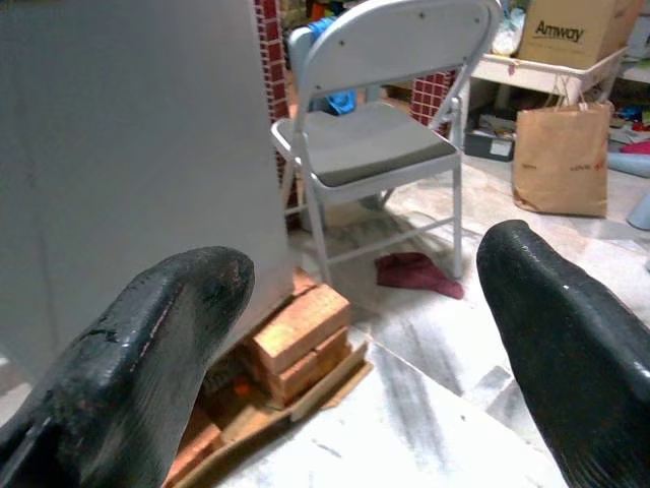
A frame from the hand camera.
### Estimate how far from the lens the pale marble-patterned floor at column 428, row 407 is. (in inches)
About 34.6 in.

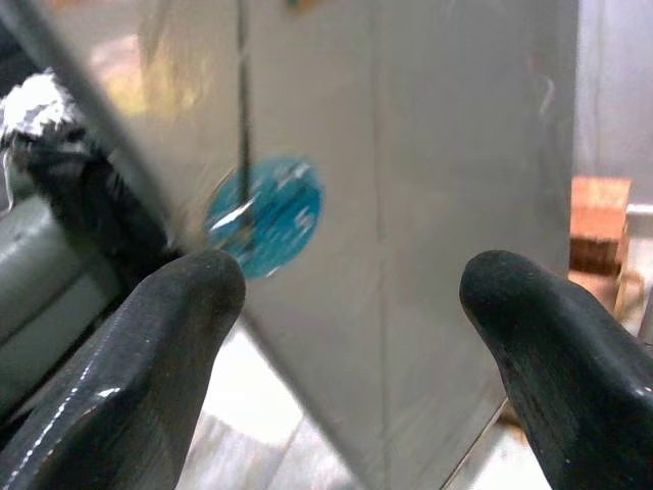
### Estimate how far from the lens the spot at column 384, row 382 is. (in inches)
About 13.6 in.

